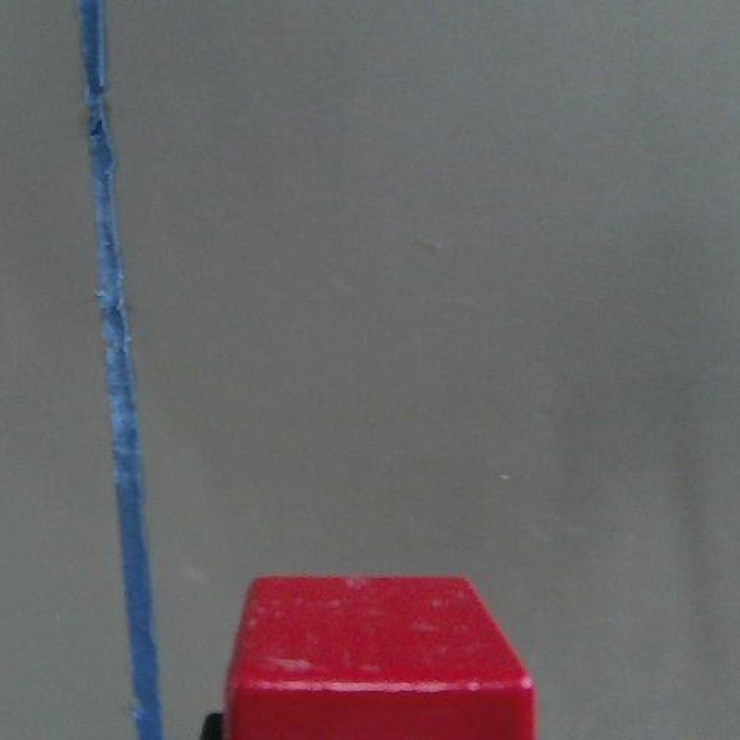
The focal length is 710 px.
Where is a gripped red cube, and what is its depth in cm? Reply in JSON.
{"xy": [341, 659], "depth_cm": 10.3}
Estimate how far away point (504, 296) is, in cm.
22.0
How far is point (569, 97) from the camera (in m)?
0.215
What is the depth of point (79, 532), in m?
0.249
